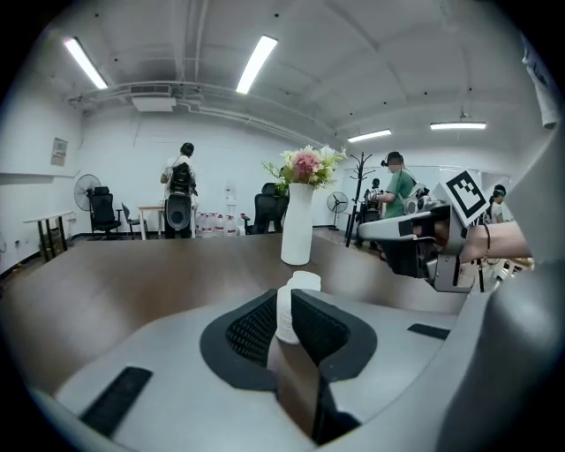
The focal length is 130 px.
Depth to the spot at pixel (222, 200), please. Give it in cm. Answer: 290
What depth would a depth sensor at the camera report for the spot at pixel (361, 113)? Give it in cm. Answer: 278
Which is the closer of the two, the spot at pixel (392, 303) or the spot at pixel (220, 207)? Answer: spot at pixel (392, 303)
